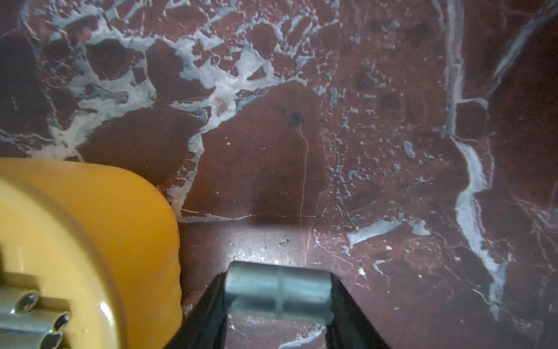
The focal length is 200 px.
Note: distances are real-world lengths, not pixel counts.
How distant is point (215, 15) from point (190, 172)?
83mm

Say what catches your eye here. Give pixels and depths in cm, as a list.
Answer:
- steel socket [279, 291]: 8.3 cm

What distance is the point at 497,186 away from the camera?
0.115 m

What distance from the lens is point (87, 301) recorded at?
60mm

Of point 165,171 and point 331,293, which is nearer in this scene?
point 331,293

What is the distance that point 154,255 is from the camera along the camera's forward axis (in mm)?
89

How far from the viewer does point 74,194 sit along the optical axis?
74mm

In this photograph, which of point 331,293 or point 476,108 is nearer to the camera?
point 331,293

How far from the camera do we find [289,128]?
0.114 meters

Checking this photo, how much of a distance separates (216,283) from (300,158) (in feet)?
0.241

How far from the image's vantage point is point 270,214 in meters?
0.123

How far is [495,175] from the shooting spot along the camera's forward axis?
0.114 meters

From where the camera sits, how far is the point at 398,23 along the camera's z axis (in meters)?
0.104

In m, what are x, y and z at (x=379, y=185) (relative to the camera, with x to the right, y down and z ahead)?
(0.063, 0.008, 0.118)

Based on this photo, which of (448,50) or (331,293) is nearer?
(331,293)

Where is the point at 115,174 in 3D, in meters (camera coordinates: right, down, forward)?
(-0.082, 0.001, 0.101)

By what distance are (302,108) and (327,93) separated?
1.6 centimetres

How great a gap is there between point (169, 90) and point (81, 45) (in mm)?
55
